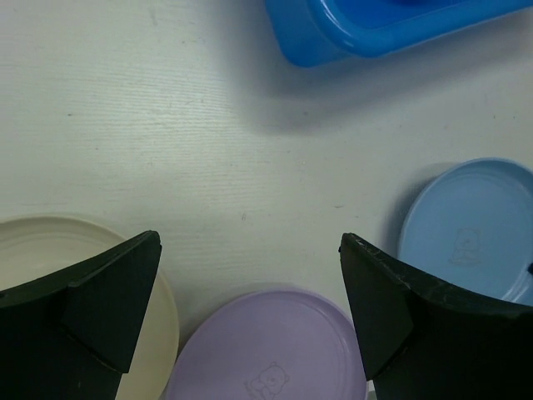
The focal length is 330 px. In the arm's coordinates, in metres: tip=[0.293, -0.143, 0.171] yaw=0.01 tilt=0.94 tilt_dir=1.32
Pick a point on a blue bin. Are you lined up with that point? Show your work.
Blue bin: pixel (341, 35)
Spot straight below the gripper: (198, 223)
Gap right in the image ≈ 0.069 m
Gap up in the image ≈ 0.121 m
Image right, in the arm's axes = (cos(yaw), sin(yaw)) = (cos(0.01), sin(0.01)) = (1.000, 0.010)
Image up, in the arm's axes = (-sin(yaw), cos(yaw)) = (-0.010, 1.000)
Move = gap right × image right + gap up × image up = 0.069 × (1.000, 0.010) + 0.121 × (-0.010, 1.000) = (0.068, 0.122) m
Target = tip + move = (0.293, -0.143) + (0.068, 0.122) = (0.361, -0.021) m
Distance to move = √(0.068² + 0.122²) = 0.140 m
Lined up (within 0.02 m)? 0.140 ≥ 0.02, so no
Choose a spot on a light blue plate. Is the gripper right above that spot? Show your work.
Light blue plate: pixel (467, 232)
Spot straight below the gripper: (198, 223)
Gap right in the image ≈ 0.309 m
Gap up in the image ≈ -0.015 m
Image right, in the arm's axes = (cos(yaw), sin(yaw)) = (cos(0.01), sin(0.01)) = (1.000, 0.010)
Image up, in the arm's axes = (-sin(yaw), cos(yaw)) = (-0.010, 1.000)
Move = gap right × image right + gap up × image up = 0.309 × (1.000, 0.010) + (-0.015) × (-0.010, 1.000) = (0.309, -0.012) m
Target = tip + move = (0.293, -0.143) + (0.309, -0.012) = (0.602, -0.155) m
Distance to move = √(0.309² + (-0.012)²) = 0.309 m
Lined up (within 0.02 m)? 0.309 ≥ 0.02, so no
